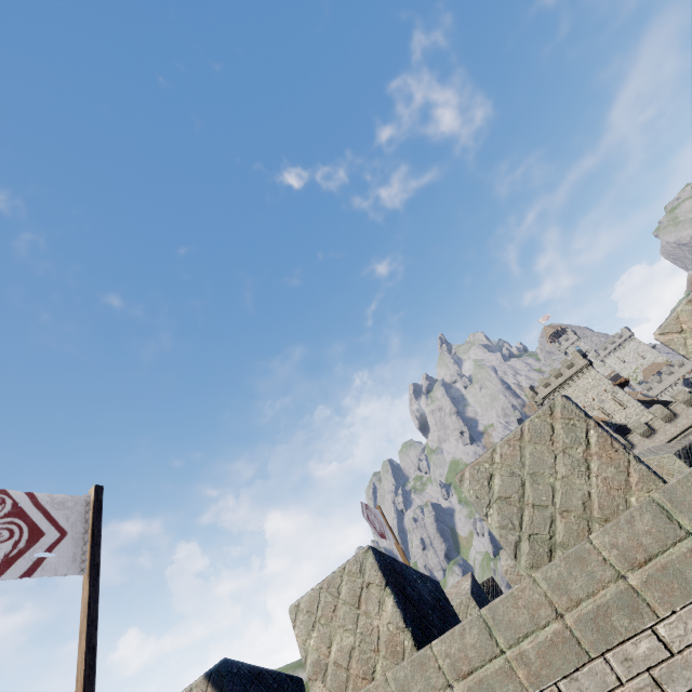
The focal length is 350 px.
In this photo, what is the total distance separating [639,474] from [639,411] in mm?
67652

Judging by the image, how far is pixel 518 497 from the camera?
3.17 meters

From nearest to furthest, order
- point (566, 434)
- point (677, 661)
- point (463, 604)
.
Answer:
point (677, 661) < point (566, 434) < point (463, 604)

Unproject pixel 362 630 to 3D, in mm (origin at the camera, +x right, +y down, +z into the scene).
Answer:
(170, 2882, 3500)

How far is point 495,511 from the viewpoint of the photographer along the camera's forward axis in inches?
127

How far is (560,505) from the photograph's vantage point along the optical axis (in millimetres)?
2973

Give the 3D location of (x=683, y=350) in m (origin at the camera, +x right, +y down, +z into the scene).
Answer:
(3.10, 0.04, 3.18)

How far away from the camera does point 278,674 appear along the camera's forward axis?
4.64 metres

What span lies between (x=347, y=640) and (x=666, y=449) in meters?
11.1

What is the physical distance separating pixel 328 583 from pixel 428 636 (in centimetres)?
114

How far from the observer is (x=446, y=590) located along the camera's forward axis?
39.5ft

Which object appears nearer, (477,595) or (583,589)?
(583,589)

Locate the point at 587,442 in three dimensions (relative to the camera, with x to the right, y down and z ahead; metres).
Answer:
(2.12, 0.85, 3.03)

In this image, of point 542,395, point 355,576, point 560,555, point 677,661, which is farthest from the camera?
point 542,395

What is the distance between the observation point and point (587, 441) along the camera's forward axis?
303cm

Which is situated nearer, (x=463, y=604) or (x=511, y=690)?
(x=511, y=690)

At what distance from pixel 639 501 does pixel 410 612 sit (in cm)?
233

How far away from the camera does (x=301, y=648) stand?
12.4 ft

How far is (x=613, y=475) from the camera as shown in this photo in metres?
2.85

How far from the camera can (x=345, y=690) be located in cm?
339

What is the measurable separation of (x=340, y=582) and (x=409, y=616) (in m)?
0.80

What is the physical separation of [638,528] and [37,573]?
765 centimetres

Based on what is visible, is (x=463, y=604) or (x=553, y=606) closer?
(x=553, y=606)
